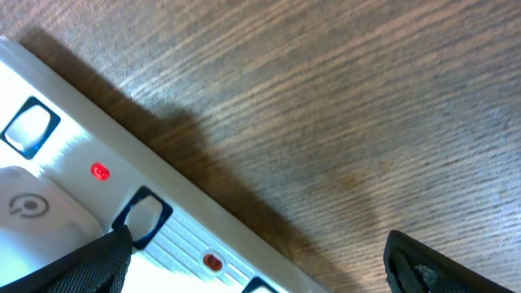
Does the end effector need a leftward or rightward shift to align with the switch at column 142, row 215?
left
